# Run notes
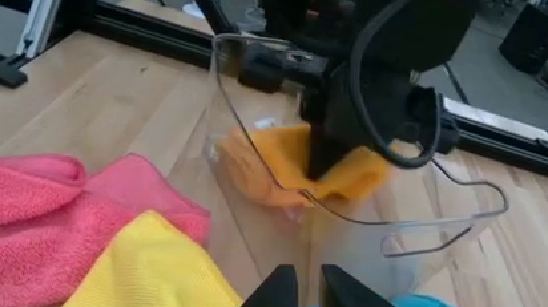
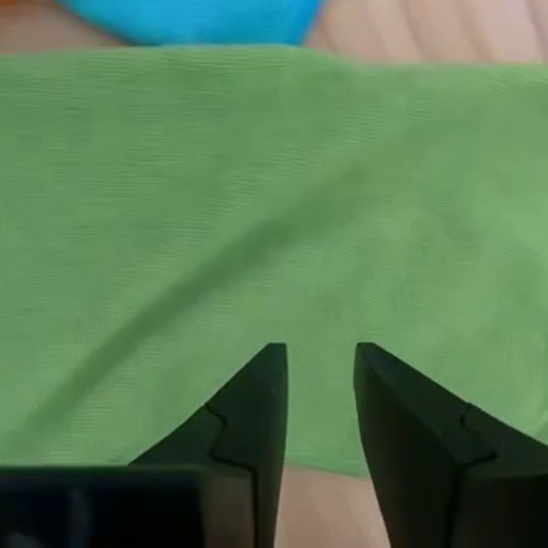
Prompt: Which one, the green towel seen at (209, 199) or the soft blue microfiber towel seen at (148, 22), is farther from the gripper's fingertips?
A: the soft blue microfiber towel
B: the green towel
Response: A: the soft blue microfiber towel

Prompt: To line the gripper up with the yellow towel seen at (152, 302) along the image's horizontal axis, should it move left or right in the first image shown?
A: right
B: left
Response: B: left

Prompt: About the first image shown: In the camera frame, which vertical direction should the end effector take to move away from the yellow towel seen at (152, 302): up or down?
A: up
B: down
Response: A: up

